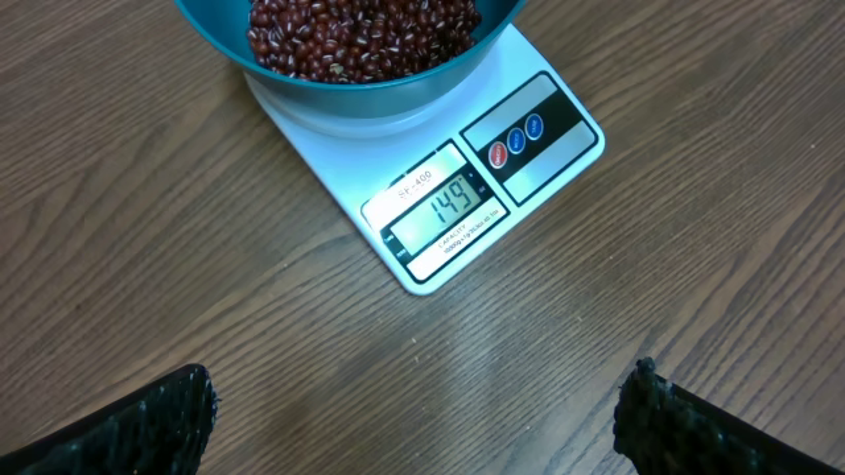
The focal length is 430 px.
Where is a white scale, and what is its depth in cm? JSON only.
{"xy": [439, 173], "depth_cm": 24.7}
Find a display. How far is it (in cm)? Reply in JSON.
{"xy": [446, 205], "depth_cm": 24.5}
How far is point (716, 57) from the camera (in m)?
0.288
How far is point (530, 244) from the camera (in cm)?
26.0
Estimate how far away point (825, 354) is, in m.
0.251
